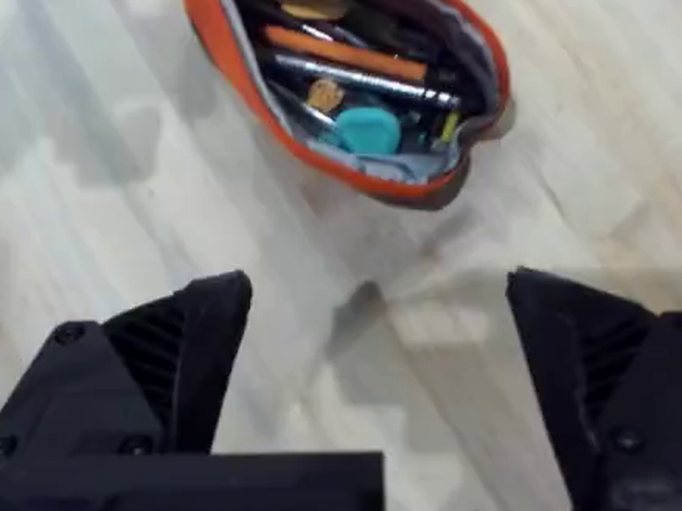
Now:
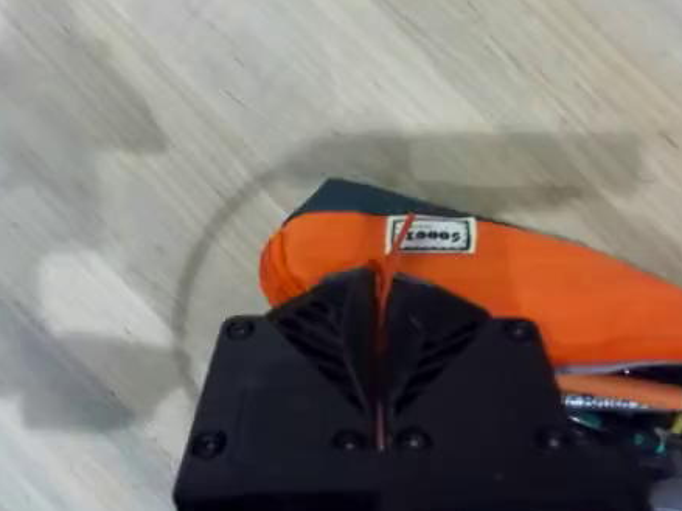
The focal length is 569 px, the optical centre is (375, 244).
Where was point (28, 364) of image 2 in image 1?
[36, 46]
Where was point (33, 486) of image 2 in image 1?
[18, 131]
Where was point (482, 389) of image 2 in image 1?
on the gripper
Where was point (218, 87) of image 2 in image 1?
out of view
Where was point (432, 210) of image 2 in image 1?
out of view
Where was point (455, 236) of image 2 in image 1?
out of view
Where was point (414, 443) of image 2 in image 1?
on the gripper
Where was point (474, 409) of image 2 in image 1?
on the gripper
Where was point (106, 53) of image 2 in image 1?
out of view
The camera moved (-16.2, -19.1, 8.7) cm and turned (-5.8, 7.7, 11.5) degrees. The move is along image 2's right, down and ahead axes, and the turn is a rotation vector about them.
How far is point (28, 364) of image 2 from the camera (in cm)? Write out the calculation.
Same point in image 1: (36, 46)
Lens distortion: small
Corrected for the turn = (36, 46) rotated by (5.8, -7.7, -11.5) degrees = (-139, 46)
Parallax in y = 46 − 364 = -318 px
Pixels from centre = 46 − 244 = -198 px
Depth = (focal length × move down − pixels from centre × move ahead) ÷ parallax = (569 × (-19.1) − (-198) × 8.7) ÷ (-318) = (-10867.9 − (-1722.6)) ÷ (-318) = -9145.3 ÷ (-318) = 28.8 cm
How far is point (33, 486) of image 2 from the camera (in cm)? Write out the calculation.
Same point in image 1: (18, 131)
Lens distortion: small
Corrected for the turn = (18, 131) rotated by (5.8, -7.7, -11.5) degrees = (-132, 147)
Parallax in y = 147 − 486 = -339 px
Pixels from centre = 147 − 244 = -97 px
Depth = (focal length × move down − pixels from centre × move ahead) ÷ parallax = (569 × (-19.1) − (-97) × 8.7) ÷ (-339) = (-10867.9 − (-843.9)) ÷ (-339) = -10024 ÷ (-339) = 29.6 cm
